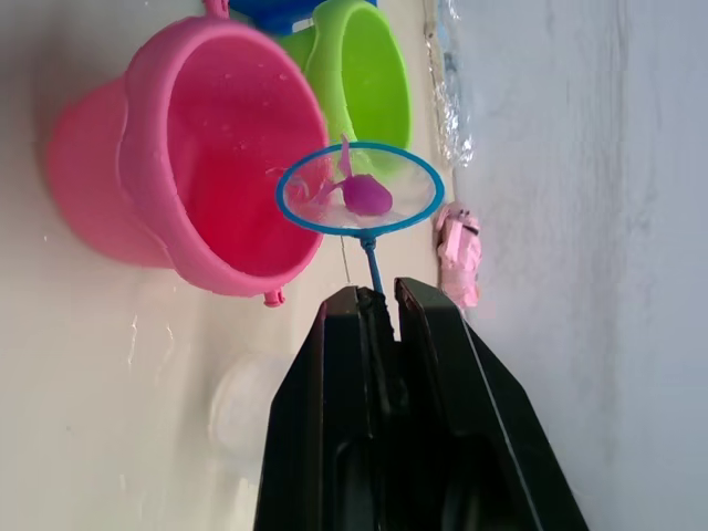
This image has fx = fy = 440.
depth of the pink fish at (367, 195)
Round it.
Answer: approximately 7 inches
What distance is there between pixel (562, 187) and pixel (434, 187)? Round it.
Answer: approximately 25 inches
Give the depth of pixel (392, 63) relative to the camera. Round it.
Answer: approximately 12 inches
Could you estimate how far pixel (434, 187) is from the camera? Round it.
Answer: approximately 8 inches
